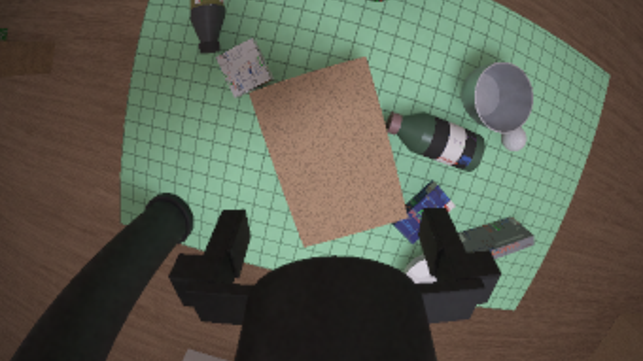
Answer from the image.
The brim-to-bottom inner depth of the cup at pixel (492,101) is 2.9 inches.
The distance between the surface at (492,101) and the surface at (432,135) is 5.6 inches.
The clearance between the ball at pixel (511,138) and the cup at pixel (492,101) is 0.8 inches.
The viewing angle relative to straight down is 17°.
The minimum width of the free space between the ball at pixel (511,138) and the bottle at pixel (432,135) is 1.8 inches.
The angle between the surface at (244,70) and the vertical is 90°.
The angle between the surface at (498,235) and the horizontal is 90°.
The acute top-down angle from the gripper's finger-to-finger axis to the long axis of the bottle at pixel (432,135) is 18°.
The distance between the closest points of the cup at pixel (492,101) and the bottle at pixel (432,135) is 0.6 inches.
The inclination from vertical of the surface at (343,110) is 90°.
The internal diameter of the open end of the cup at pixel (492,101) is 3.7 inches.
